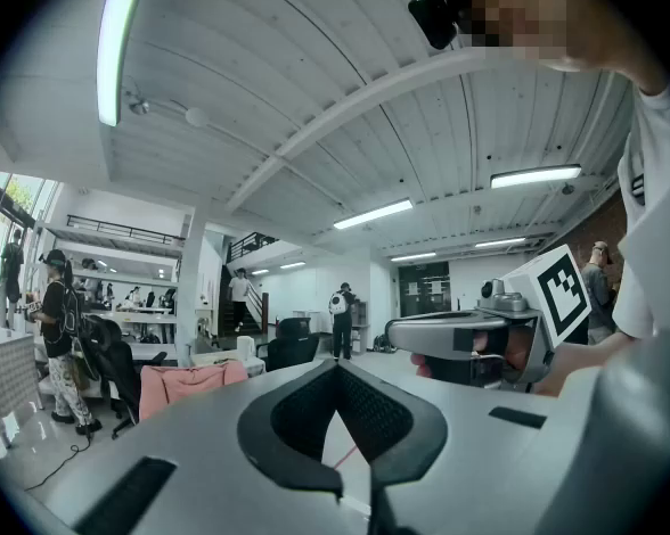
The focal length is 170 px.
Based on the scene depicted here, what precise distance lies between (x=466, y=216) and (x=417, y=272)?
2741 mm

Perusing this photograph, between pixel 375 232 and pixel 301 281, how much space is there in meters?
2.81

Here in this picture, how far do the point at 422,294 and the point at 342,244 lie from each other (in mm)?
3061

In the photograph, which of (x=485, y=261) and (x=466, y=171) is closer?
(x=466, y=171)

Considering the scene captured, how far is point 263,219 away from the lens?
10.639 ft

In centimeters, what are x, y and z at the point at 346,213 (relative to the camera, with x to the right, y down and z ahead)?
(21.9, -99.9, 310.1)

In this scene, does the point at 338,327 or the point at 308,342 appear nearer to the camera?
the point at 308,342

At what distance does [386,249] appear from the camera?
4966 mm

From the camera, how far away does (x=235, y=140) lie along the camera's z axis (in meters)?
1.49

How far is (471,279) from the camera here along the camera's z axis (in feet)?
14.74

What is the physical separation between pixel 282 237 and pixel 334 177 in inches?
74.00

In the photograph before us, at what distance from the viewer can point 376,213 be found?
7.570ft

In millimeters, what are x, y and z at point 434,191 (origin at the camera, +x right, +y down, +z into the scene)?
(1543, -1194, 2359)

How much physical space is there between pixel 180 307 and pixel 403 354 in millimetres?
4587

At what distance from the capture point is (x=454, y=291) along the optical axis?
15.426 ft

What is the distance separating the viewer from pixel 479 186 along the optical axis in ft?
6.78

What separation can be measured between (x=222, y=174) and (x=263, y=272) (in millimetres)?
4654

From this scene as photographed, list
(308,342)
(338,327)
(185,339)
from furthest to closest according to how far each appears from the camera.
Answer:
(338,327) > (185,339) > (308,342)

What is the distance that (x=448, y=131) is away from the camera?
4.393ft

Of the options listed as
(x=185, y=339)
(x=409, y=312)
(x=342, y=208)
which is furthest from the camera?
(x=409, y=312)

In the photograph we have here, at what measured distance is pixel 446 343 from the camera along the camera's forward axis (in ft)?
0.37

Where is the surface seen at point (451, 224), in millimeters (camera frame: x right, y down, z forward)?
(2587, -973, 3364)
